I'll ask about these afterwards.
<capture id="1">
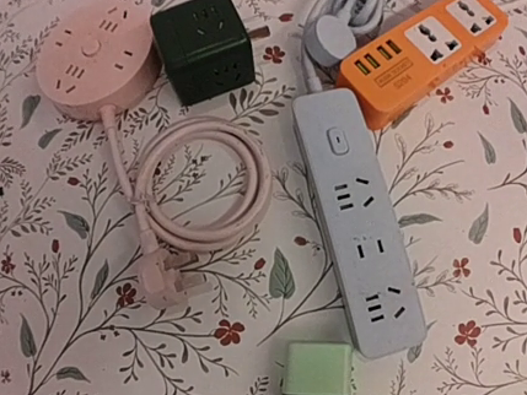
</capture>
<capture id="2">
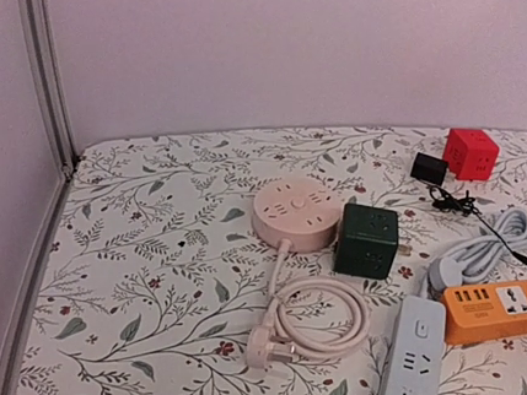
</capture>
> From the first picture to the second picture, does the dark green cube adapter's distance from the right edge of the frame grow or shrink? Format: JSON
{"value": "shrink"}
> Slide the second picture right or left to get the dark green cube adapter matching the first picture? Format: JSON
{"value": "left"}
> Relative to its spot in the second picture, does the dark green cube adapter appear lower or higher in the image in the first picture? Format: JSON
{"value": "higher"}
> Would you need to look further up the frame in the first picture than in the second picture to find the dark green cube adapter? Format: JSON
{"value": "yes"}
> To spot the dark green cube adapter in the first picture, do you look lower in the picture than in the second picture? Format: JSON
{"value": "no"}
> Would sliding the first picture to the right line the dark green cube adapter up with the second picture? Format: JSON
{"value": "yes"}
